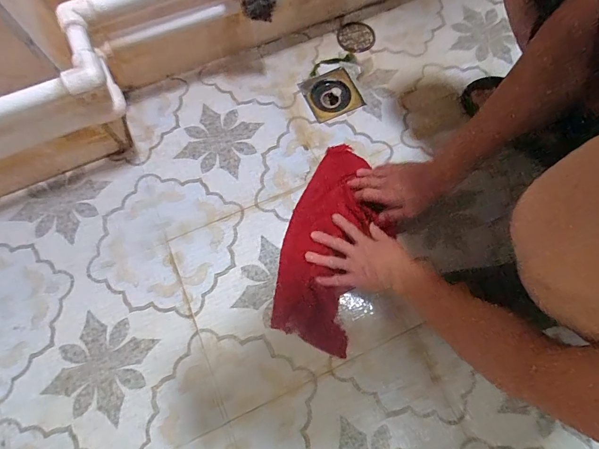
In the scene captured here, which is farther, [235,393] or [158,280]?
[158,280]

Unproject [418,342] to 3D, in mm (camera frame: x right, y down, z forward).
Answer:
(181, 179, 536)

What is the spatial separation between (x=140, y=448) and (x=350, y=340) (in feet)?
1.090

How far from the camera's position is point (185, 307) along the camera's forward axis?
0.561 meters

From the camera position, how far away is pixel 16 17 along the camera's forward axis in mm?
409

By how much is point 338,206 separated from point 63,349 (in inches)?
19.11

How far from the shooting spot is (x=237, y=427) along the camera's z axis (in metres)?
0.501

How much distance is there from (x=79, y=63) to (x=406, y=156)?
0.520 metres

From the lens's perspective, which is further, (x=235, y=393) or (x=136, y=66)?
(x=136, y=66)

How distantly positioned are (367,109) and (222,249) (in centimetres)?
38.4

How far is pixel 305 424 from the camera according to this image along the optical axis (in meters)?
0.503

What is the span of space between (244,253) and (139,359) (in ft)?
0.733

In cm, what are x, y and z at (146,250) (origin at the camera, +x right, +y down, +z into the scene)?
(-25.7, 4.3, 59.1)

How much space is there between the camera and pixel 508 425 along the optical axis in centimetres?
49.5

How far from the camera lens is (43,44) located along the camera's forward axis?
0.444 metres

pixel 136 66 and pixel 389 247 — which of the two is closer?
pixel 389 247

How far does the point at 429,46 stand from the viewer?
2.365 ft

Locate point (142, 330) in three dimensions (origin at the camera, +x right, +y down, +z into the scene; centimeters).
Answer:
(-24.4, 16.5, 54.8)

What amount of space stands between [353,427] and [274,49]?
700 millimetres

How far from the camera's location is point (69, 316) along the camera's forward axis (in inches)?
21.79

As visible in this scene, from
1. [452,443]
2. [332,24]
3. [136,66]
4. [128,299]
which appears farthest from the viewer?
[332,24]

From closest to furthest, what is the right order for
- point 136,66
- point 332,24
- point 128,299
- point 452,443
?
point 452,443 → point 128,299 → point 136,66 → point 332,24

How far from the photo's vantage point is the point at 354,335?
54.3 cm
